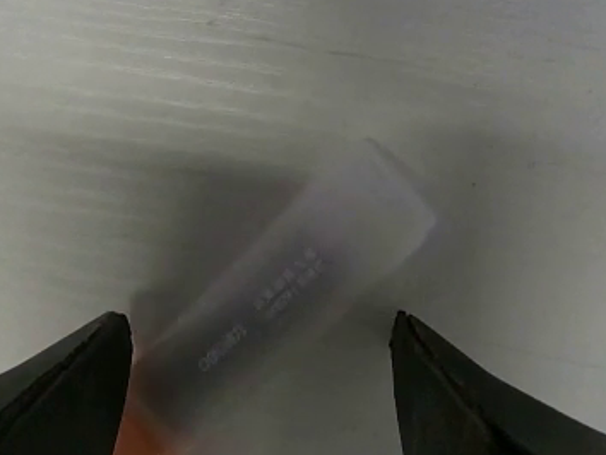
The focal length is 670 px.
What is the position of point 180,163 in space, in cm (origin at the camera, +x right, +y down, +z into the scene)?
(-2.5, -1.3, 13.8)

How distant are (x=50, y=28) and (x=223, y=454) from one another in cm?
10.9

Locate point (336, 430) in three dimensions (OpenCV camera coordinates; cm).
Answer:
(0.8, 5.0, 16.4)

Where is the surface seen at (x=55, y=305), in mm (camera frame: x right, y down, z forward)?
(-58, 18, 154)

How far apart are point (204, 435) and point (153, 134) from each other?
3.10 inches

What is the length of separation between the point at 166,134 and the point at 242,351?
47 mm

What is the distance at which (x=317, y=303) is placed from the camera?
0.141 metres

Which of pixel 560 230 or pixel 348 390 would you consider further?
pixel 348 390

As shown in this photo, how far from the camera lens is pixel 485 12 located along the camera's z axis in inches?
4.82

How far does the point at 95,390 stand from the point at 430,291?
0.073 metres

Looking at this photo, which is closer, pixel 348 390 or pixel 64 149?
pixel 64 149

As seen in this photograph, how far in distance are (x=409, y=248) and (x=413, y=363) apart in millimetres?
26

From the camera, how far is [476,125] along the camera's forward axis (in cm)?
13.1

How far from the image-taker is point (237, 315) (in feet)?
0.453

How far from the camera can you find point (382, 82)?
0.129 meters

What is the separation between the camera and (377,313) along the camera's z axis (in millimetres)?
150

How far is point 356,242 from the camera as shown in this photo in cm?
13.7

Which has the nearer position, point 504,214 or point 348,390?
point 504,214

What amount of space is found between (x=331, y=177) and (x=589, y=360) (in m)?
0.073

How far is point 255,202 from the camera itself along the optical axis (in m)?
0.140

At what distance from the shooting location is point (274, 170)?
137mm
